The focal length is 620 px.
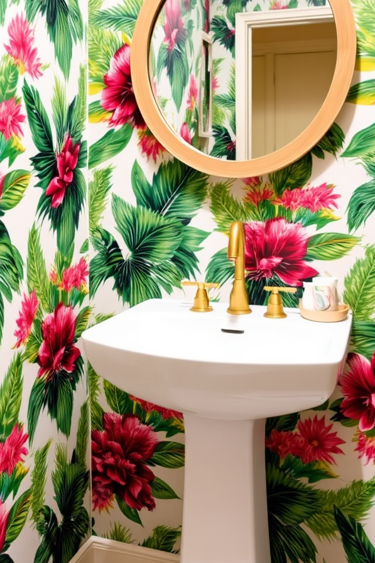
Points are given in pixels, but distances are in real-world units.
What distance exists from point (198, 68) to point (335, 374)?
2.98 feet

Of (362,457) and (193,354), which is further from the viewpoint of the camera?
(362,457)

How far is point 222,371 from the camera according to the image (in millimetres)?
1234

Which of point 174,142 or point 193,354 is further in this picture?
point 174,142

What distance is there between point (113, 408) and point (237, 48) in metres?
1.12

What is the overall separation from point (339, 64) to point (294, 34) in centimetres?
15

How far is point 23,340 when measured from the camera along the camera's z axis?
1.55 meters

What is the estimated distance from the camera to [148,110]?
1691 millimetres

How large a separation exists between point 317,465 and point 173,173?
0.89 m

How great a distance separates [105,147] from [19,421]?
31.8 inches

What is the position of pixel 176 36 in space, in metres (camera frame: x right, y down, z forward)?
(-0.03, -0.69, 1.66)

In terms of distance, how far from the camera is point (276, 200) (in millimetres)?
1674

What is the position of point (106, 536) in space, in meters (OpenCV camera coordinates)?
(-0.25, 0.78, 1.98)

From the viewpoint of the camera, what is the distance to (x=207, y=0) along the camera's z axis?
1620 mm

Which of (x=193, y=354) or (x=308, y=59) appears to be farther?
(x=308, y=59)

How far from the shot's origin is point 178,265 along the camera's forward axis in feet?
5.87

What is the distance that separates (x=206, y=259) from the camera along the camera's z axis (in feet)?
5.77

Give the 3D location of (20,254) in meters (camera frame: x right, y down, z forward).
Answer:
(-0.41, -0.07, 1.51)

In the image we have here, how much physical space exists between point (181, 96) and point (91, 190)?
405mm

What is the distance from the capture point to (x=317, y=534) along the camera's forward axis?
1.76 m

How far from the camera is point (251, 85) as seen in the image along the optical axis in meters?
1.61
